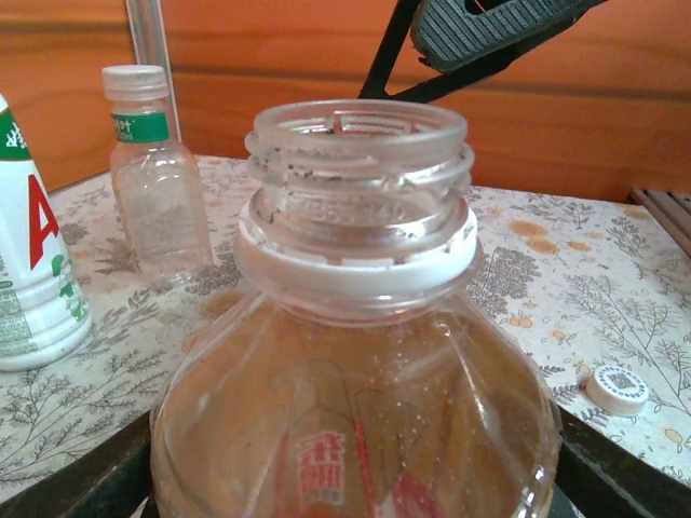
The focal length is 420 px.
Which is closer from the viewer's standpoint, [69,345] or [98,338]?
[69,345]

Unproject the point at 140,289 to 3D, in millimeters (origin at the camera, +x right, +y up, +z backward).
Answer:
(-166, -26, -339)

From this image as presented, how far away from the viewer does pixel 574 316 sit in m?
0.320

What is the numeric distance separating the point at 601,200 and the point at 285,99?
48.2cm

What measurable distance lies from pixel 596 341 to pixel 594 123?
0.374 metres

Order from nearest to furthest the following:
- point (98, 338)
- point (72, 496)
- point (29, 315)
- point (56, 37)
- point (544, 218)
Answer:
point (72, 496), point (29, 315), point (98, 338), point (544, 218), point (56, 37)

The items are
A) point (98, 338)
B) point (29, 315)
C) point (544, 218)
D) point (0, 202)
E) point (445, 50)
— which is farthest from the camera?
point (544, 218)

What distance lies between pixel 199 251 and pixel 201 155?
36.9cm

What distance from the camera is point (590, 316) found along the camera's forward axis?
0.320 m

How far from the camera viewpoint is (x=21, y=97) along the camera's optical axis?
19.67 inches

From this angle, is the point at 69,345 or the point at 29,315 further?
the point at 69,345

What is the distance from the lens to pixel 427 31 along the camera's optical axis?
11.0cm

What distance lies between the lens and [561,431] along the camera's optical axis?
71mm

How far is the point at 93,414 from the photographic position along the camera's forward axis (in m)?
0.230

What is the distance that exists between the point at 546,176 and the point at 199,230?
0.480 metres

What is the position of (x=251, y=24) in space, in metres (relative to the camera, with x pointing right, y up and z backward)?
(-0.137, 0.337, -0.603)

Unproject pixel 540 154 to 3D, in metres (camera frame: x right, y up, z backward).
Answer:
(0.268, 0.142, -0.578)

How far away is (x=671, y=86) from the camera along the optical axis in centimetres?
50.9

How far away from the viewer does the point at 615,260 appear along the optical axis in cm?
39.8

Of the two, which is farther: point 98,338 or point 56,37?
point 56,37

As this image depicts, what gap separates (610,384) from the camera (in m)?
0.242

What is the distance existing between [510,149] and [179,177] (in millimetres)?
453

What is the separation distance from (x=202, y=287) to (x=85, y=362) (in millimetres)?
101
